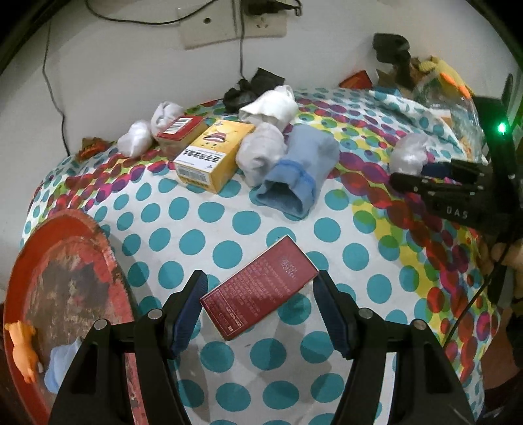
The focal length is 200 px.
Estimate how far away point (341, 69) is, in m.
0.310
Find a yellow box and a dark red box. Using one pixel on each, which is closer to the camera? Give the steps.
Yellow box: pixel (209, 157), depth ≈ 18.2 cm
Dark red box: pixel (258, 288), depth ≈ 10.1 cm
Comparison: 10.1 < 18.2
Closer: dark red box
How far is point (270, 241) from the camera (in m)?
0.166
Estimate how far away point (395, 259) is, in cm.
14.9
